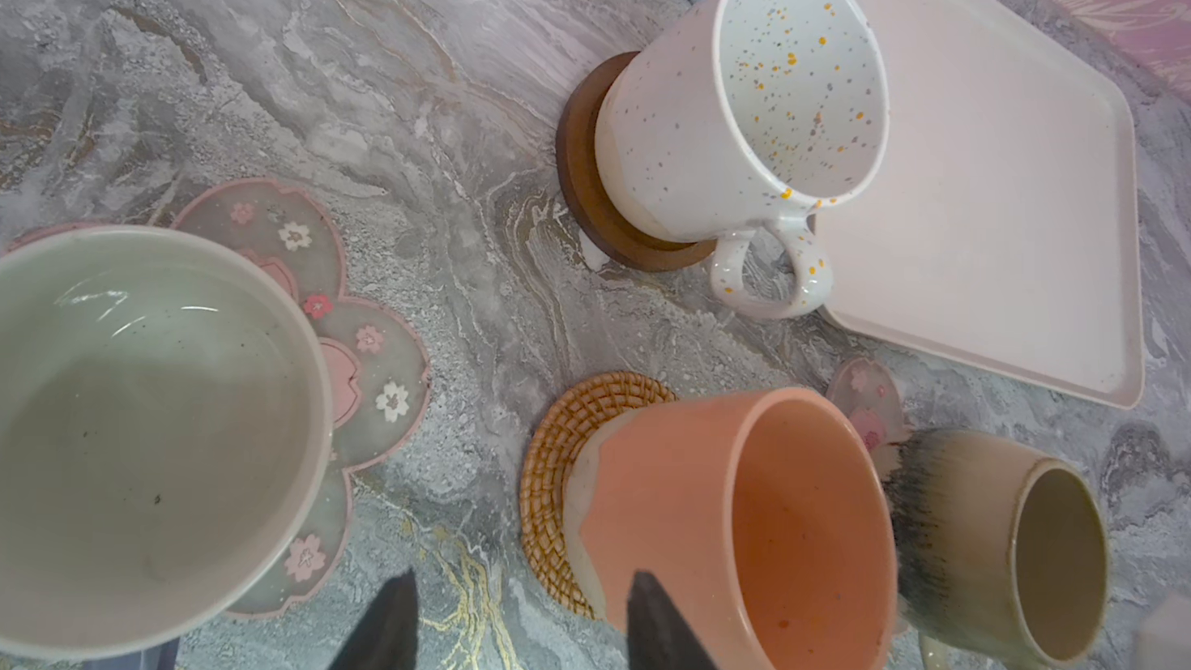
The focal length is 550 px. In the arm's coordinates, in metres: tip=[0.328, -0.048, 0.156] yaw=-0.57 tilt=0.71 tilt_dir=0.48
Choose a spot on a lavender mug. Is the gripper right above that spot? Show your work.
Lavender mug: at (96, 436)
Spot straight below the gripper: (380, 468)
Offset right in the picture ≈ -0.098 m
Offset up in the picture ≈ 0.016 m
Picture right, in the arm's axes = (cos(yaw), sin(yaw)) = (cos(-0.57), sin(-0.57)) = (0.842, -0.540)
Picture up, in the arm's axes = (-sin(yaw), cos(yaw)) = (0.540, 0.842)
Move = offset right * picture right + offset up * picture up = -0.098 * (0.842, -0.540) + 0.016 * (0.540, 0.842) = (-0.074, 0.066) m
New position = tip + move = (0.328, -0.048) + (-0.074, 0.066) = (0.254, 0.018) m
Distance to move = sqrt((-0.074)^2 + 0.066^2) = 0.099 m
Lined up (within 0.02 m)? 0.099 >= 0.02, so no
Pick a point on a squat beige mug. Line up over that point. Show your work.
Squat beige mug: at (998, 572)
Spot straight below the gripper: (380, 468)
Offset right in the picture ≈ 0.248 m
Offset up in the picture ≈ -0.044 m
Picture right, in the arm's axes = (cos(yaw), sin(yaw)) = (cos(-0.57), sin(-0.57)) = (0.842, -0.540)
Picture up, in the arm's axes = (-sin(yaw), cos(yaw)) = (0.540, 0.842)
Move = offset right * picture right + offset up * picture up = 0.248 * (0.842, -0.540) + (-0.044) * (0.540, 0.842) = (0.185, -0.171) m
New position = tip + move = (0.328, -0.048) + (0.185, -0.171) = (0.513, -0.219) m
Distance to move = sqrt(0.185^2 + (-0.171)^2) = 0.252 m
Lined up before the move (within 0.02 m)? 0.252 >= 0.02, so no
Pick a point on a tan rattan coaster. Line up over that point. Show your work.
Tan rattan coaster: at (555, 479)
Spot straight below the gripper: (380, 468)
Offset right in the picture ≈ 0.077 m
Offset up in the picture ≈ -0.010 m
Picture right, in the arm's axes = (cos(yaw), sin(yaw)) = (cos(-0.57), sin(-0.57)) = (0.842, -0.540)
Picture up, in the arm's axes = (-sin(yaw), cos(yaw)) = (0.540, 0.842)
Move = offset right * picture right + offset up * picture up = 0.077 * (0.842, -0.540) + (-0.010) * (0.540, 0.842) = (0.059, -0.050) m
New position = tip + move = (0.328, -0.048) + (0.059, -0.050) = (0.387, -0.098) m
Distance to move = sqrt(0.059^2 + (-0.050)^2) = 0.077 m
Lined up before the move (within 0.02 m)? 0.077 >= 0.02, so no
